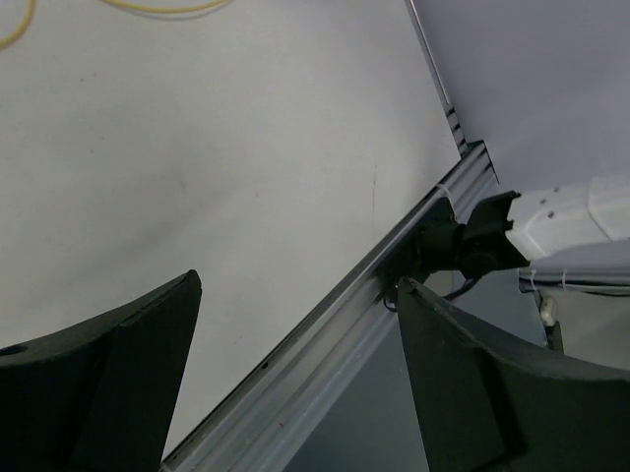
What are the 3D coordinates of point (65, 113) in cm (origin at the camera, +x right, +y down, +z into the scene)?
(-18.2, -9.2, 27.9)

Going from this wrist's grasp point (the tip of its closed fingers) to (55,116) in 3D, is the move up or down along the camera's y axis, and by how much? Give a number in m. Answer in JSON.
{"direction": "up", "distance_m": 0.106}

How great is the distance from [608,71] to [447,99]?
8.90 inches

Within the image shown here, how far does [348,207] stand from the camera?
46.7cm

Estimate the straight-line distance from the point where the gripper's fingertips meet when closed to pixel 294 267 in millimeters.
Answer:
258

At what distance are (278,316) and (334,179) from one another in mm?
173

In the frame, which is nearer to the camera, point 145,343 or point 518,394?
point 518,394

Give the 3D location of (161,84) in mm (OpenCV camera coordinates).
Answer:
(-130, -132, 327)

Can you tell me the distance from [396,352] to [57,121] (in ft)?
1.436

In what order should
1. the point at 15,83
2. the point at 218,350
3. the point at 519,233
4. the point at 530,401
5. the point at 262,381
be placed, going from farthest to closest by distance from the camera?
the point at 519,233
the point at 262,381
the point at 218,350
the point at 15,83
the point at 530,401

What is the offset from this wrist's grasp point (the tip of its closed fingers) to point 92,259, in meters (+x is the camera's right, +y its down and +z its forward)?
(-0.158, -0.002, 0.134)

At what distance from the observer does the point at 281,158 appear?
0.405 m

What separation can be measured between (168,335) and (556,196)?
0.410 meters

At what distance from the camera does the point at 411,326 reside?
12.7 cm

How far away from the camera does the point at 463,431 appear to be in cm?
8.5

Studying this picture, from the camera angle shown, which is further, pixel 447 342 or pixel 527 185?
pixel 527 185

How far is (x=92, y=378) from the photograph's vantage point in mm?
76

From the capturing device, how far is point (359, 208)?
1.575 ft

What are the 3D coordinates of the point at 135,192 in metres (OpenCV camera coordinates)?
(-0.143, -0.037, 0.307)

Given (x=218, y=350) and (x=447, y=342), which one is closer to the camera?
(x=447, y=342)

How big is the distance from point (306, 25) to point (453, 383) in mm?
452

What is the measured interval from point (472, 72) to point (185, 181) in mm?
551

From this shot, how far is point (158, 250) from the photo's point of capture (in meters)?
0.316

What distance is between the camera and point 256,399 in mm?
364

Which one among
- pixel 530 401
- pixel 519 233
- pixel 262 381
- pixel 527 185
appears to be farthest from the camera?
pixel 527 185

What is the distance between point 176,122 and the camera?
33.3 cm

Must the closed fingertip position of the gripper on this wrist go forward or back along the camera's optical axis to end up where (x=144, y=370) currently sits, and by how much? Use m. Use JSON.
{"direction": "back", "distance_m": 0.049}
